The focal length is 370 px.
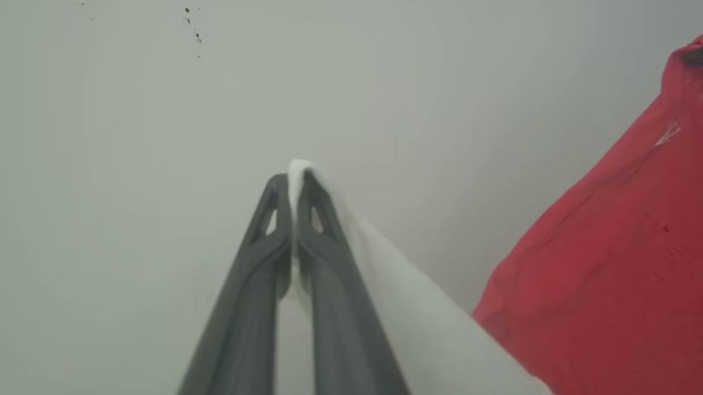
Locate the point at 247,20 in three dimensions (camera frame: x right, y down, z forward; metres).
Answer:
(-0.119, -0.204, 0.397)

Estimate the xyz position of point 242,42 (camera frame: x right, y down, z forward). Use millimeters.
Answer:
(-125, -179, 399)

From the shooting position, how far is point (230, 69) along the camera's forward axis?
1.317 ft

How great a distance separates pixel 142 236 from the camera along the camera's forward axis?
0.448m

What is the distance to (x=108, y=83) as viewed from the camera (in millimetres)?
369

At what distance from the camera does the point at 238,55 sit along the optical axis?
401 millimetres

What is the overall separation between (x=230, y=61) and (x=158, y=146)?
0.129 m

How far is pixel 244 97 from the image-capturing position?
414mm

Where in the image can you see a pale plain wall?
[56, 124]

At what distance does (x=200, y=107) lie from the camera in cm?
40.0

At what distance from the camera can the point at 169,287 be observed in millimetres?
481

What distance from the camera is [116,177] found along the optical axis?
41.0cm
